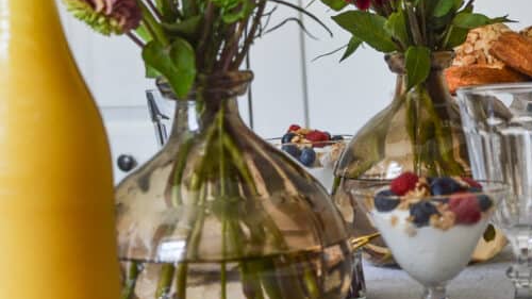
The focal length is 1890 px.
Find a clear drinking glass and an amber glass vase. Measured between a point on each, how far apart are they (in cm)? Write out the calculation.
Clear drinking glass: pixel (522, 161), depth: about 144.6 cm
Amber glass vase: pixel (228, 225), depth: about 129.5 cm
Offset across the image: about 22.0 cm
Depth offset = 144.6 - 129.5 = 15.1 cm
Distance = sqrt(offset across the image^2 + depth offset^2) = sqrt(22.0^2 + 15.1^2) = 26.7 cm
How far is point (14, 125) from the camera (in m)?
1.158
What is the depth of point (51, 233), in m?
1.162
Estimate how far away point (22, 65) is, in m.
1.164
